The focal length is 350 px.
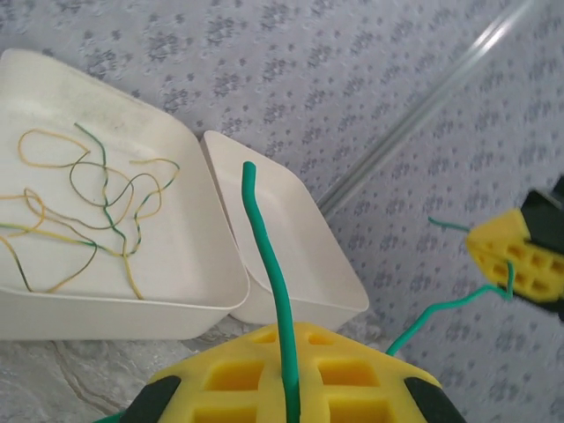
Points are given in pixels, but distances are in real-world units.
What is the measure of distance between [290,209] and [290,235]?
0.219 ft

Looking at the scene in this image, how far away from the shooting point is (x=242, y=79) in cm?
58.2

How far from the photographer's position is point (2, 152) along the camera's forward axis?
0.37m

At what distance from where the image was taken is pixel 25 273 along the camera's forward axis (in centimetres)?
30.0

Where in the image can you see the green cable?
[264, 255]

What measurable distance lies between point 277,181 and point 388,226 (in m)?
0.29

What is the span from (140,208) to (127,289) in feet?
0.45

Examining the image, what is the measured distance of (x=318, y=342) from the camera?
0.261ft

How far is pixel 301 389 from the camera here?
0.199 ft

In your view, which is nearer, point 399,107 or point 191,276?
point 191,276

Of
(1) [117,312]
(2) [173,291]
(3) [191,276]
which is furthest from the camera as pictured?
(3) [191,276]

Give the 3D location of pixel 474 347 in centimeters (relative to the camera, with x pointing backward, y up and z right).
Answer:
(-64.4, -25.5, 35.4)

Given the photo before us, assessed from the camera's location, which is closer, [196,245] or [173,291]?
[173,291]

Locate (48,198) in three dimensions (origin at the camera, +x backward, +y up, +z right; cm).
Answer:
(-37.2, 1.5, -25.9)

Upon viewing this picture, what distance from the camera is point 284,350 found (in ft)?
0.23

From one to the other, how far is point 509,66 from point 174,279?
768 millimetres

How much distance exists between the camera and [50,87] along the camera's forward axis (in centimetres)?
45.5

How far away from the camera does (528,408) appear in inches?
22.56
